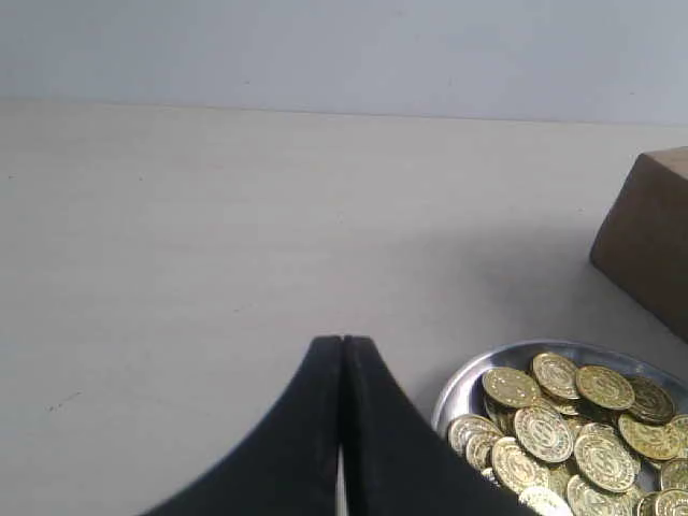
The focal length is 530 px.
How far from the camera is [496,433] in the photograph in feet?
0.984

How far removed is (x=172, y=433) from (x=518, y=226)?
13.83 inches

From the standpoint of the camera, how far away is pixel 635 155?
65.2 cm

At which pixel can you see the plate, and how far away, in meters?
(473, 388), 0.324 meters

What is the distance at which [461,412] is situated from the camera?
313 mm

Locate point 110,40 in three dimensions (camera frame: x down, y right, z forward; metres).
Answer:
(-0.222, -0.266, 0.612)

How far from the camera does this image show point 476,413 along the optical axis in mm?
316

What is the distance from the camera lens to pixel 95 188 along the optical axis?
49.3 centimetres

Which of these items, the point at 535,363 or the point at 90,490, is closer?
the point at 90,490

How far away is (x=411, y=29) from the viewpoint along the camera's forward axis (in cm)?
63.4

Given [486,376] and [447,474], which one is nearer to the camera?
[447,474]

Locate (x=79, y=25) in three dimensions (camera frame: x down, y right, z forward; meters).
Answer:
(-0.234, -0.295, 0.599)

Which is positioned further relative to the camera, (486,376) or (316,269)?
(316,269)

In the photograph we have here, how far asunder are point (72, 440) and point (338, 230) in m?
0.256

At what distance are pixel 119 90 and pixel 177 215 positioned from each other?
26.9 cm

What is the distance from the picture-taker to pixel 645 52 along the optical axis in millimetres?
679

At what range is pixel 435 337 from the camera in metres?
0.373

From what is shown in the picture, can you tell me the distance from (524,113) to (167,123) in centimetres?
45.9
